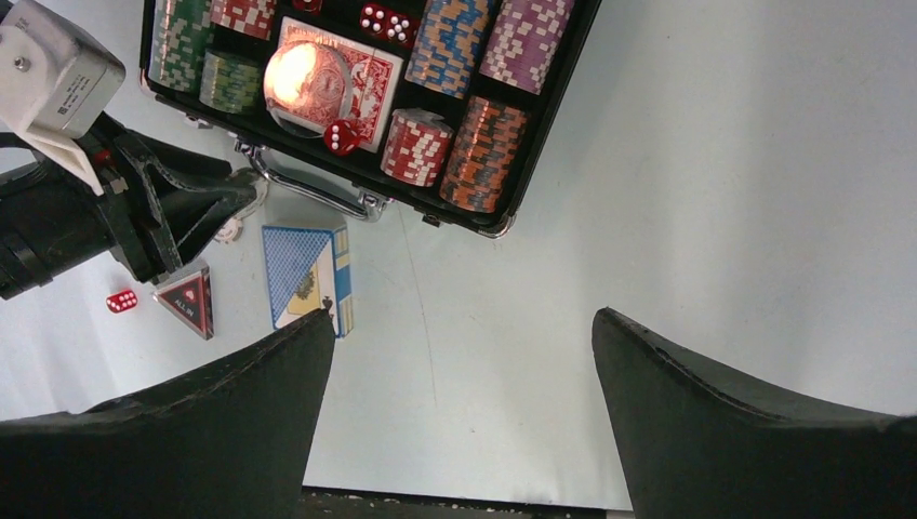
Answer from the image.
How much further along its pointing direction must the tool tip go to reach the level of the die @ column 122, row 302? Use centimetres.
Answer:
approx. 16.7 centimetres
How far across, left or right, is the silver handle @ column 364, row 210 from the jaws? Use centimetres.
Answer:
7.4 centimetres left
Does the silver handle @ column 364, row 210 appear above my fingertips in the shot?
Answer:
yes
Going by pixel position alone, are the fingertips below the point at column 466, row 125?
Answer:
yes
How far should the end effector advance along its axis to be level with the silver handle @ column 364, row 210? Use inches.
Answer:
approx. 6.9 inches
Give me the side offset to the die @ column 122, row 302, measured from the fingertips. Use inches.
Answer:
12.7 inches left
